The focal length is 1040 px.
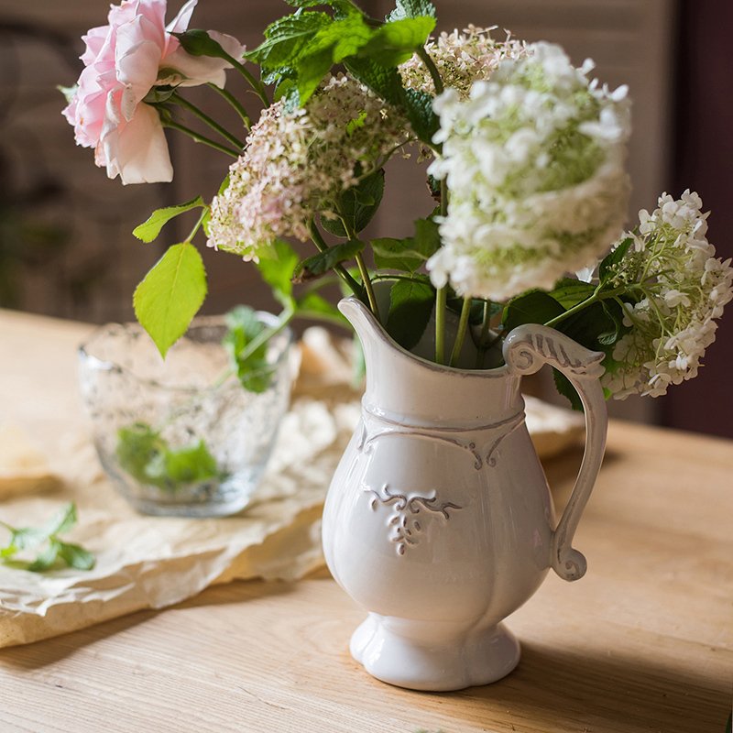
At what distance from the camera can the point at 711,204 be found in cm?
228

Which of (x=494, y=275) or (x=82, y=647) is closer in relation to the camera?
(x=494, y=275)

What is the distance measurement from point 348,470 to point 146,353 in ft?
1.59

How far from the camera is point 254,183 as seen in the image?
60 cm

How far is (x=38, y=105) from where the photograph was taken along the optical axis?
11.2 ft

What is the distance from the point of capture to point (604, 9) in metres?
2.43

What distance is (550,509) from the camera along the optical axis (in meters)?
0.72

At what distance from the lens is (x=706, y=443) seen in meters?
1.20

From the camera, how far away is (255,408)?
1.03 meters

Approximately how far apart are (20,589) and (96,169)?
2780 mm

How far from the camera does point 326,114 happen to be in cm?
60

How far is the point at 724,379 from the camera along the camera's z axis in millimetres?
2381

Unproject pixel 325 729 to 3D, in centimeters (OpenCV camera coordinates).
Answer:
(-3, 24, 68)

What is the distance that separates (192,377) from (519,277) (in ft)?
2.30

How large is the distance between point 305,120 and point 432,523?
267mm

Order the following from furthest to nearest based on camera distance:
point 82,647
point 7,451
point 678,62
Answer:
1. point 678,62
2. point 7,451
3. point 82,647

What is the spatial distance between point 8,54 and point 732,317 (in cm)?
241

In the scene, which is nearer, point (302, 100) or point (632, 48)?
point (302, 100)

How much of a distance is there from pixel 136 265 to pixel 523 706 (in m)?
2.95

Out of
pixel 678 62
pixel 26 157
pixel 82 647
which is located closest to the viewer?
pixel 82 647

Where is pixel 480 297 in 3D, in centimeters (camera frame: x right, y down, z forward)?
(7, -4, 63)

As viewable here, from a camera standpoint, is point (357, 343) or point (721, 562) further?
point (357, 343)

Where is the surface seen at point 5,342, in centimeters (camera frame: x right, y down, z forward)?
(-53, -4, 151)
